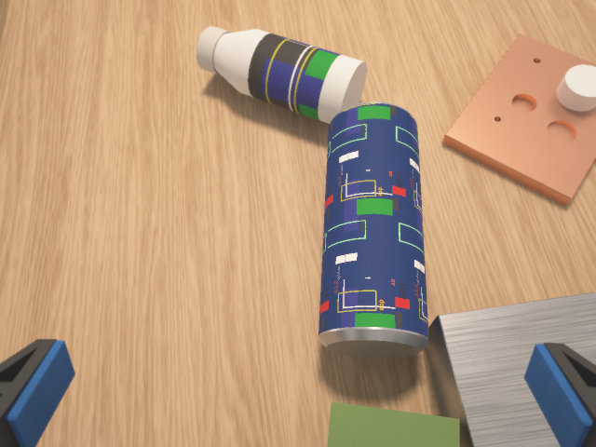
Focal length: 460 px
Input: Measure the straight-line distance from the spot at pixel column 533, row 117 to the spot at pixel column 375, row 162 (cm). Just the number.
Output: 12.9
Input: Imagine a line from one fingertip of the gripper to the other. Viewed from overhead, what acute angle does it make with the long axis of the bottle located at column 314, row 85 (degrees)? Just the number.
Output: 26
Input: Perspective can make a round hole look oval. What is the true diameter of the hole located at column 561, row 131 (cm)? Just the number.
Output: 1.8
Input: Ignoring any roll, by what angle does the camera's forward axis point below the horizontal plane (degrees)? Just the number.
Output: 64
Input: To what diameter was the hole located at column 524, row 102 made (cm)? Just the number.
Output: 1.5
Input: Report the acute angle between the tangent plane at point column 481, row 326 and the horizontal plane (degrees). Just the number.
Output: 0
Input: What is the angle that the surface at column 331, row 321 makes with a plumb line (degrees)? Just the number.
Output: 39
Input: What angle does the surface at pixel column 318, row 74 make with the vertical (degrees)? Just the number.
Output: 67
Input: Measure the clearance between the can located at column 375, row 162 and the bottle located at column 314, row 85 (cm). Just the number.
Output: 0.7
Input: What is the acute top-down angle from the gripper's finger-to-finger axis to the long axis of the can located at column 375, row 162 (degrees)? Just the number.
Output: 87
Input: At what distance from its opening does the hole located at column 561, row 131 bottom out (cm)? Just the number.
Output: 0.3
